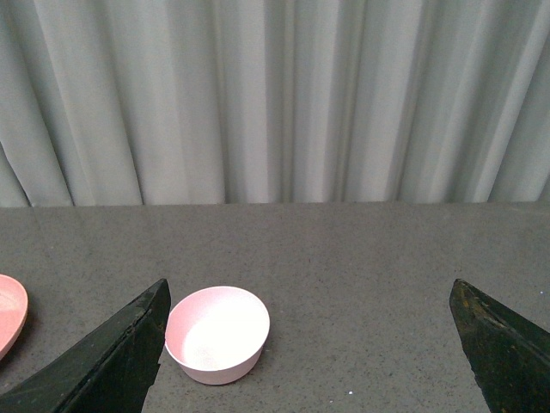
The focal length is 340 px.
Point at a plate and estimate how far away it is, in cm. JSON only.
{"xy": [9, 319], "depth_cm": 44.5}
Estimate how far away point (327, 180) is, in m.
0.739
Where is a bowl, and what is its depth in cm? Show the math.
Position in the image: (216, 334)
Endpoints: (197, 381), (234, 287)
Size in pixels = √((234 − 197)² + (381 − 287)²) = 101 px
Actual size ≈ 12.2 cm
Depth = focal length × actual size / size in pixels = 340 × 12.2 / 101 = 41.1 cm
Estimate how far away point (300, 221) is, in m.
0.671
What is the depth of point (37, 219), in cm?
66.7
